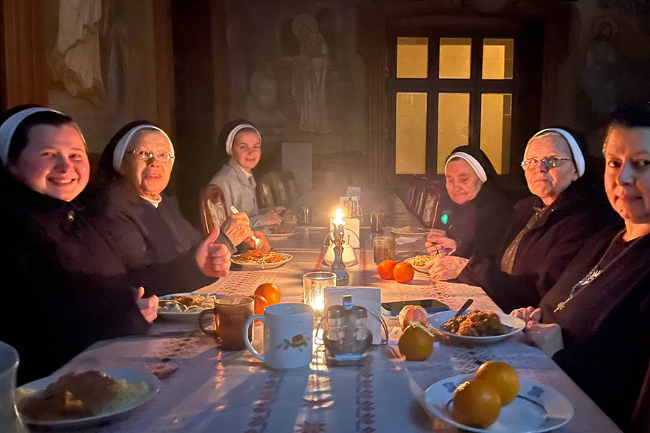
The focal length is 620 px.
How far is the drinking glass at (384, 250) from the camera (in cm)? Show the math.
Edges: (378, 236), (378, 264)
Physical size ≈ 12.8 cm
Size in the image = 264 − 236 = 28 px
Depth = focal length × physical size / size in the image = 620 × 12.8 / 28 = 283.4 cm
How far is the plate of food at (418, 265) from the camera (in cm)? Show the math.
Edges: (403, 261), (430, 261)
Physical size ≈ 12.3 cm
Size in the image = 430 − 403 = 27 px
Depth = focal length × physical size / size in the image = 620 × 12.3 / 27 = 282.4 cm
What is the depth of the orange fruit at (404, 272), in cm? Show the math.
Edges: (403, 261), (403, 283)
Physical size ≈ 8.7 cm
Size in the image = 283 − 261 = 22 px
Depth = focal length × physical size / size in the image = 620 × 8.7 / 22 = 245.2 cm
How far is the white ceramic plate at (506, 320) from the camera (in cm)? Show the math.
Edges: (427, 322), (525, 325)
Physical size ≈ 28.2 cm
Size in the image = √((525 − 427)² + (325 − 322)²) = 98 px
Depth = focal length × physical size / size in the image = 620 × 28.2 / 98 = 178.4 cm
